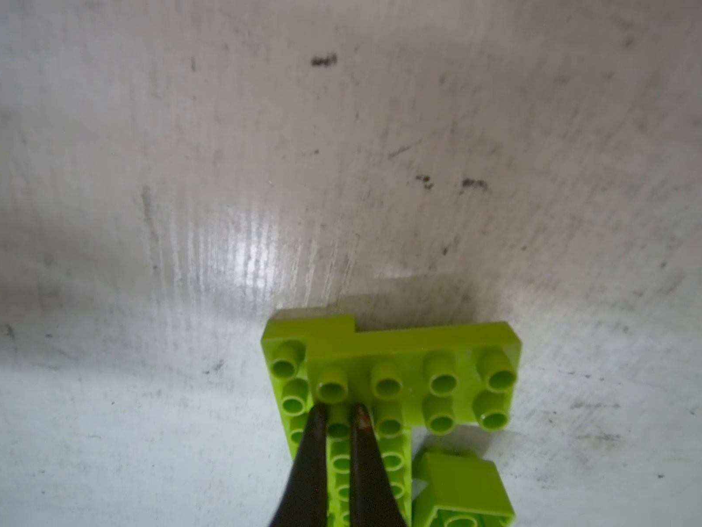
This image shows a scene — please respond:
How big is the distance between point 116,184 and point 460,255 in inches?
4.32

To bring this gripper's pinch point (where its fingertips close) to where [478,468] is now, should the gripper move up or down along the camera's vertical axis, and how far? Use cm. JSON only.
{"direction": "down", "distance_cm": 3.3}

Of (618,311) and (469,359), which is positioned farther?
(618,311)

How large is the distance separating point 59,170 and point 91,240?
2.1 centimetres

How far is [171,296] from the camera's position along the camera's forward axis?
101 mm

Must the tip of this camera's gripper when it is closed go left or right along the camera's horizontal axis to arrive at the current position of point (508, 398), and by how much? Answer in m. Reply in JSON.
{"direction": "right", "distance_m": 0.053}

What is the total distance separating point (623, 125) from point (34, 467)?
0.862ft

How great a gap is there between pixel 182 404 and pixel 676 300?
0.640ft

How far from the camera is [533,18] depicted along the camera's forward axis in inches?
2.95

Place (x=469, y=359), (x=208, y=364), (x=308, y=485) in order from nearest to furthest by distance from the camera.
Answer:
(x=308, y=485) → (x=469, y=359) → (x=208, y=364)

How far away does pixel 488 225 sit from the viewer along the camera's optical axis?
97 mm

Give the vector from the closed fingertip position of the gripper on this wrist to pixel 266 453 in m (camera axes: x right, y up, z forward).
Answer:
(-0.036, -0.033, 0.040)

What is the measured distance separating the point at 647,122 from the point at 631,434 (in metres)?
0.13

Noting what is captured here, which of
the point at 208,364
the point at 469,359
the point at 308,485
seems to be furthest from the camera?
the point at 208,364

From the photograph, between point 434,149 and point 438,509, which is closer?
point 434,149

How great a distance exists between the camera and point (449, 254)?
10.0 cm

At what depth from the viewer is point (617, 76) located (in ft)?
0.27

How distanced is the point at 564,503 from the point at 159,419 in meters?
0.21

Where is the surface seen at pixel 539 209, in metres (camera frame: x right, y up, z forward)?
(0.059, 0.016, 0.096)

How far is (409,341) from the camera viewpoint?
0.09 meters

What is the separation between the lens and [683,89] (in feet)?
0.28

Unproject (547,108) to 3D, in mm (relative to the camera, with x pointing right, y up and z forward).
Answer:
(55, 40, 84)

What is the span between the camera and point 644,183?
0.309 ft

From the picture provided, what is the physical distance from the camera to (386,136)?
84mm

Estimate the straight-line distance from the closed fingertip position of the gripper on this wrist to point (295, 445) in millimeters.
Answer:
24

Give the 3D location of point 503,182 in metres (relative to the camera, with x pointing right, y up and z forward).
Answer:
(0.046, 0.023, 0.092)

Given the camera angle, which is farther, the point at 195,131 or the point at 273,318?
the point at 273,318
